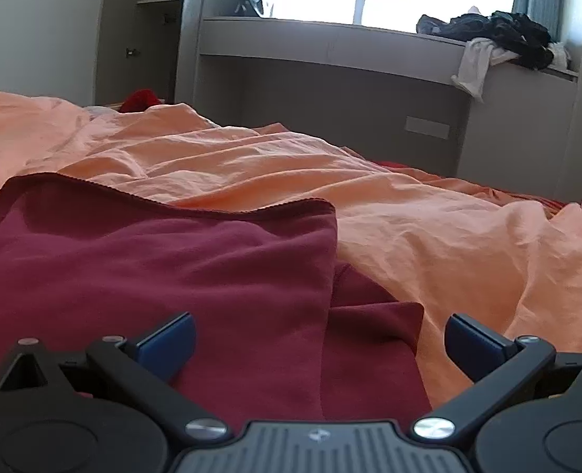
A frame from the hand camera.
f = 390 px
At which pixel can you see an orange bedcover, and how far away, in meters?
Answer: [421, 215], 0.37 metres
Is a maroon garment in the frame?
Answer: yes
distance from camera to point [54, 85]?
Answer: roughly 1.60 metres
